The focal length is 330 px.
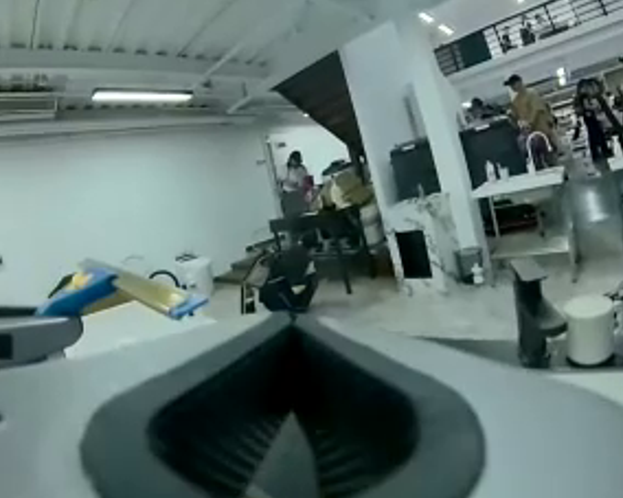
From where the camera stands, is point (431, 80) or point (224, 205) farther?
point (224, 205)

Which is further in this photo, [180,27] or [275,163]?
[275,163]

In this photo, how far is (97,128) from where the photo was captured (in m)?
3.483

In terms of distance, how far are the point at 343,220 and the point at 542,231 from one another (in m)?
1.923

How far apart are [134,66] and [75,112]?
4.897 ft

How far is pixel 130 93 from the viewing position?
2.859 m

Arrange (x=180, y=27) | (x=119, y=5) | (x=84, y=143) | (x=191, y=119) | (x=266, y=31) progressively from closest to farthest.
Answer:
(x=119, y=5) < (x=180, y=27) < (x=266, y=31) < (x=84, y=143) < (x=191, y=119)

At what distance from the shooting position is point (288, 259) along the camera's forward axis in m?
2.892

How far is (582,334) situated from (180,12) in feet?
10.302

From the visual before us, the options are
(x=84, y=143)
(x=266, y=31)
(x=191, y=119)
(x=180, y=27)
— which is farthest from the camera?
(x=191, y=119)

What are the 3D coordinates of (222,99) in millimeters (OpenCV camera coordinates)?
(-1388, -2250, 4614)

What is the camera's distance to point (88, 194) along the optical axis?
12.339ft

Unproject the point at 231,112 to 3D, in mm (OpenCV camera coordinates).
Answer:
(-1250, -2055, 4692)

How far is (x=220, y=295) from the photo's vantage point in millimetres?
4355

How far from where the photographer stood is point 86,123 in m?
3.350

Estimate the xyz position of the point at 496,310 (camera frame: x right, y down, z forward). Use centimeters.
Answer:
(130.5, 48.4, 226.2)

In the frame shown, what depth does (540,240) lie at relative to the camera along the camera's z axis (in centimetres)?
249.7

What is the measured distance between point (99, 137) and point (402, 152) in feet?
12.665

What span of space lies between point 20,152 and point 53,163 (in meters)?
0.438

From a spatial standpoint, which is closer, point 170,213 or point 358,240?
point 358,240

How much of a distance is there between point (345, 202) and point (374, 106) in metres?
1.173

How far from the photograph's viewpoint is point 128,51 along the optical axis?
8.518 feet

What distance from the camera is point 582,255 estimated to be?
242.5 cm
